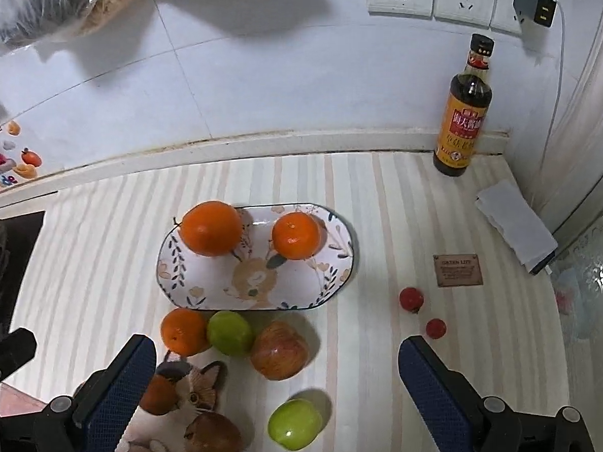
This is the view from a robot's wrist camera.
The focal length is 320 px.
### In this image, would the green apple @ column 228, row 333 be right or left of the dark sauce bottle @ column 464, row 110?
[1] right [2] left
2

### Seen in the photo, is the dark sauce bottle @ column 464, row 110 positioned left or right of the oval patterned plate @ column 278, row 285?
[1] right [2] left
1

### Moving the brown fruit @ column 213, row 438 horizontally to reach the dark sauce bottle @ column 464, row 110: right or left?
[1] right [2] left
1

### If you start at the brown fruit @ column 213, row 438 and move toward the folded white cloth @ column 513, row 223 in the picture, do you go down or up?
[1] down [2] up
2

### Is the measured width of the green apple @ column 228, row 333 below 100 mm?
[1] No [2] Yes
2

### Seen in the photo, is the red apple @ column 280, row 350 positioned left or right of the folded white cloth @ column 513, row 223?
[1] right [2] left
2

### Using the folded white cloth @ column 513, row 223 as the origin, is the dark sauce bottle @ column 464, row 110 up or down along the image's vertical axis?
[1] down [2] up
2

